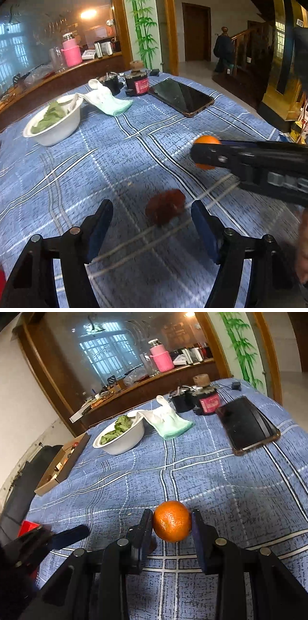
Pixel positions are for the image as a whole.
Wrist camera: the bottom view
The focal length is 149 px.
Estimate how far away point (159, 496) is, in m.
0.204
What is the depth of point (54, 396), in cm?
100.2
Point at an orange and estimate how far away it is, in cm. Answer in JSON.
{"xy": [172, 521], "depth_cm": 10.8}
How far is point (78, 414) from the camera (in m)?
0.935
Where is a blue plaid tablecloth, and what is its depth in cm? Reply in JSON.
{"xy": [220, 480], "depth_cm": 17.8}
